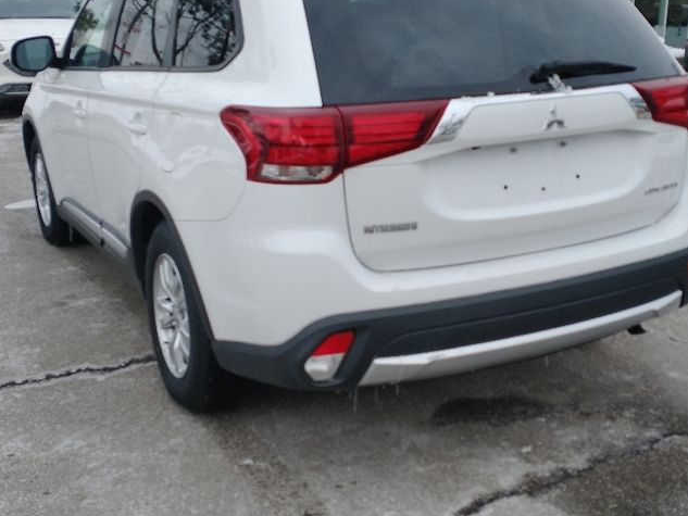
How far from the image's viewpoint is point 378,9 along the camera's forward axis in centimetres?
298

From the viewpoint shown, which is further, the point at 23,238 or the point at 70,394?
the point at 23,238

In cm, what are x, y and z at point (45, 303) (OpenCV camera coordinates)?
(-157, 24, 510)

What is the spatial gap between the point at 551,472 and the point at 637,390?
2.70 feet

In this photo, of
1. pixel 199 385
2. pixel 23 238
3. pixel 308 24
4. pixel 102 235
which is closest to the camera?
pixel 308 24

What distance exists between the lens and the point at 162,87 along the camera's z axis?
3559 millimetres

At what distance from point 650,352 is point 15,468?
2.68m

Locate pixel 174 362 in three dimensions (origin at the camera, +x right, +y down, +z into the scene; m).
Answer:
(-0.66, 0.40, 3.74)

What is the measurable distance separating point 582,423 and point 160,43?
2221 millimetres

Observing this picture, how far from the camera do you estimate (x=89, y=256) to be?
236 inches

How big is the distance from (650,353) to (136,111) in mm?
2473

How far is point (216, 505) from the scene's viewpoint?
3091 millimetres

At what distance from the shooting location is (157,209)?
3538mm

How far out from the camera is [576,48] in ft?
10.4

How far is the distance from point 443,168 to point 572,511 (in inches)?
45.3

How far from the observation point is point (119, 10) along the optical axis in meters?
4.45

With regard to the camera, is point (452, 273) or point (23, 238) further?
point (23, 238)

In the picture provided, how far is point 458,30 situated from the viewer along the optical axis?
9.93 feet

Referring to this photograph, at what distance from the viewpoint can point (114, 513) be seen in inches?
121

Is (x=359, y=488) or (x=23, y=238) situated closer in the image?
(x=359, y=488)

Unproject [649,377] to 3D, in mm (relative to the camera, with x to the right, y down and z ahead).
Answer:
(1292, 505, 3988)

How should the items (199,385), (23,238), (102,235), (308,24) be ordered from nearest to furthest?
(308,24) < (199,385) < (102,235) < (23,238)

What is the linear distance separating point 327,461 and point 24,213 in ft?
15.0
